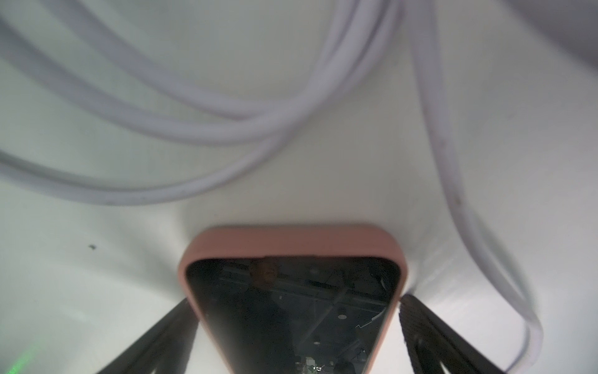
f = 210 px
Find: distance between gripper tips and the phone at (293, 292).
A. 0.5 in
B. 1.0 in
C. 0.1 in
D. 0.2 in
B
